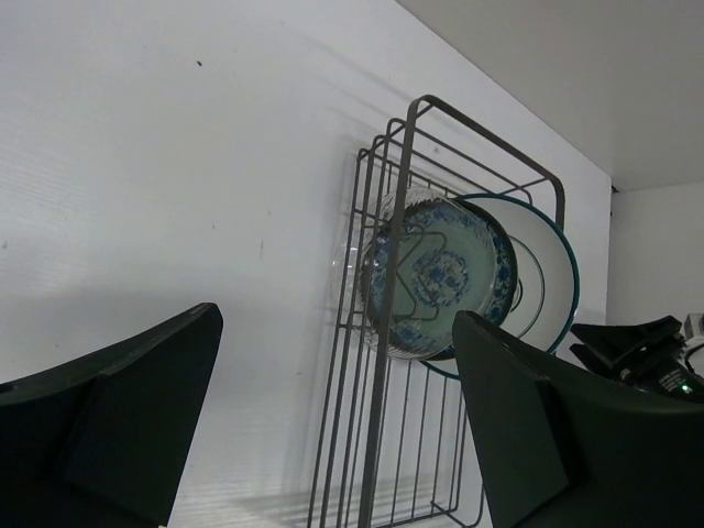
1. If I'm looking through this camera, how far away is the dish rack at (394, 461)?
The dish rack sits about 46.0 cm away.
2. what sideways move puts the gripper in line with the dish rack?
Probably 5.1 cm right.
